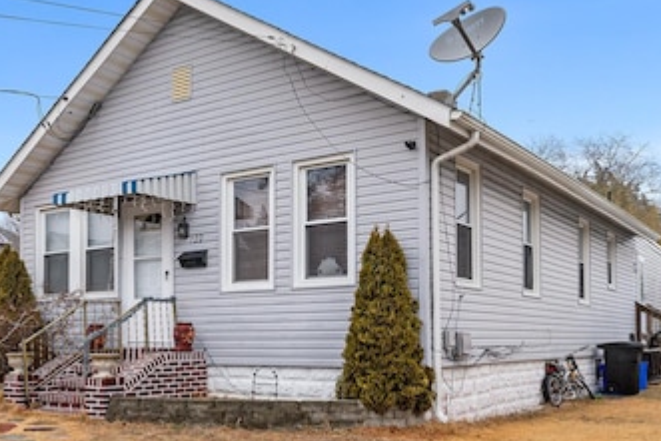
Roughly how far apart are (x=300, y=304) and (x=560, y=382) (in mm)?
5434

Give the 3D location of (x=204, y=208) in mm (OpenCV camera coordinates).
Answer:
(-1764, -168, 10897)

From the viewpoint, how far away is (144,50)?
38.7ft

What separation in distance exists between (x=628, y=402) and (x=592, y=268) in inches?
133

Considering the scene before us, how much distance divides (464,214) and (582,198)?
428 centimetres

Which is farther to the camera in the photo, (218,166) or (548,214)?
(548,214)

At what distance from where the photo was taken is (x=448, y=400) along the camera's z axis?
9625mm

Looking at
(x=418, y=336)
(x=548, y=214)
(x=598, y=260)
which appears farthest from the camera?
(x=598, y=260)

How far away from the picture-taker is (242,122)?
10.7 m

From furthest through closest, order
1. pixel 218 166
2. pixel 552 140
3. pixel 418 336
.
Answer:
pixel 552 140 → pixel 218 166 → pixel 418 336

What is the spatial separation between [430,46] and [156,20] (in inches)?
164

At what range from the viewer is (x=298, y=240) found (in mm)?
10118

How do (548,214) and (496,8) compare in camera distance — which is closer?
(496,8)

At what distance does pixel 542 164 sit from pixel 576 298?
4.48 m

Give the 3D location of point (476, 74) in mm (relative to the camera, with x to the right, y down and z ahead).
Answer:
(1609, -1632, 9169)

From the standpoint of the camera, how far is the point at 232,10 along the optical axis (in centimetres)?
1047

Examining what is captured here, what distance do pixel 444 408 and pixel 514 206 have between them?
12.6 ft

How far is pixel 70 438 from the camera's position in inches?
299

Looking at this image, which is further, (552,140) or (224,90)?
(552,140)

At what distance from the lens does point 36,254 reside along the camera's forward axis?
41.9 feet

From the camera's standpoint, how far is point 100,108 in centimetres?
1218

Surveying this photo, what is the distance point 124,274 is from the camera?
11.6 metres

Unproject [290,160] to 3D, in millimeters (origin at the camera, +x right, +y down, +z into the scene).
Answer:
(-532, -778, 10291)
